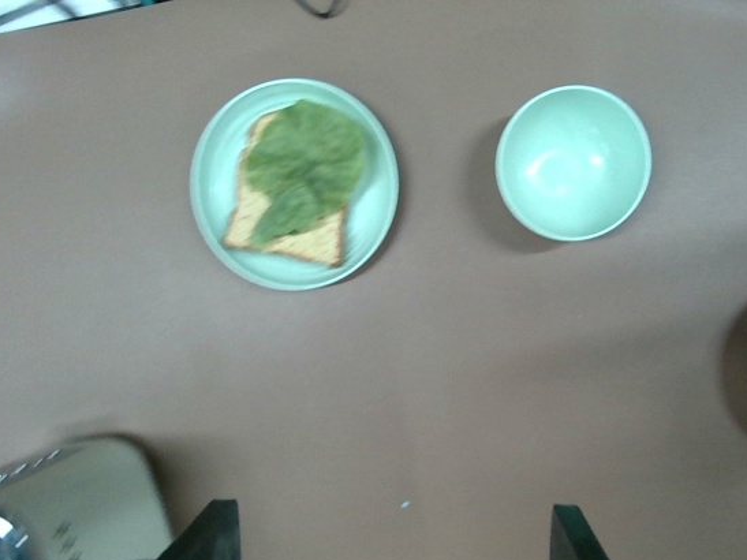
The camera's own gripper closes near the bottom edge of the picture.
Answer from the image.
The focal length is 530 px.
### Which horizontal and vertical shift centers the end effector on the green bowl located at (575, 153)?
Options: 15.0 centimetres left; 20.4 centimetres down | 15.0 centimetres right; 20.4 centimetres up | 15.0 centimetres right; 20.4 centimetres down | 15.0 centimetres left; 20.4 centimetres up
15.0 centimetres right; 20.4 centimetres up

### In the gripper's frame of reference, is the leaf located at (305, 163) up or down from the jaws' axis, and how much?
Options: 19.3 centimetres down | 19.3 centimetres up
19.3 centimetres up

### Looking down the gripper's axis, how far ahead of the tips is the leaf located at (305, 163)?
Options: 35.4 centimetres | 76.0 centimetres
35.4 centimetres

### What is the projected distance from the fingertips to the green bowl along the approach direction?
Options: 36.2 centimetres | 62.2 centimetres
36.2 centimetres

### How far should the hand move laterally to line up with the leaf located at (305, 163)?
Options: 10.8 centimetres right | 10.8 centimetres left
10.8 centimetres left

